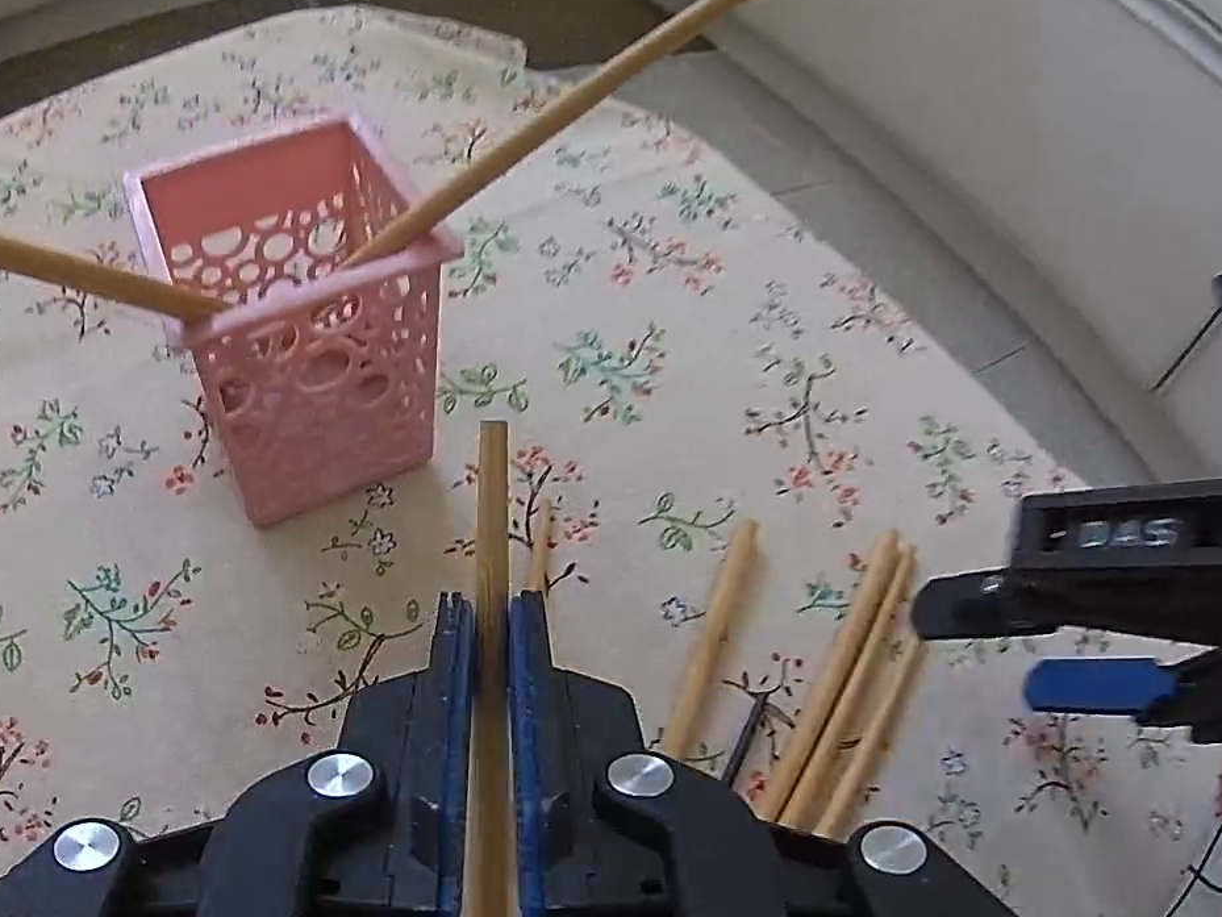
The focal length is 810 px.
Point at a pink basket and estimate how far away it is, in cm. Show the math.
Position in the image: (316, 375)
Opposite edges: (190, 352), (461, 246)
Span in the image = √((461 - 190)² + (352 - 246)²) = 291 px
True span ≈ 7.2 cm
Depth = focal length × true span / span in the image = 810 × 7.2 / 291 = 20.0 cm
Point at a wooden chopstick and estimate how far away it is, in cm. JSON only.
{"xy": [463, 191], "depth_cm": 18.6}
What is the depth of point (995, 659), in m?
0.245
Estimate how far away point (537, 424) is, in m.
0.295
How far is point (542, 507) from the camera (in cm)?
27.3
